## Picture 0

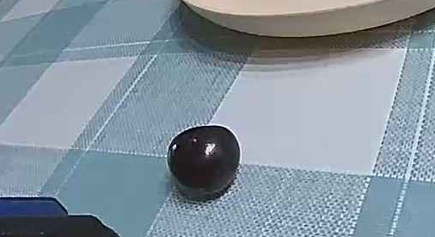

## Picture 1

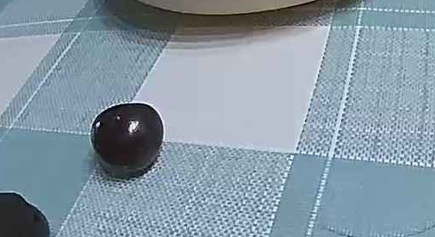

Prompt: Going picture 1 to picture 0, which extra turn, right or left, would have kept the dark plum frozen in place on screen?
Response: right

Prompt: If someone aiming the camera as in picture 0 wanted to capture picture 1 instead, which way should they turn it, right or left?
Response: right

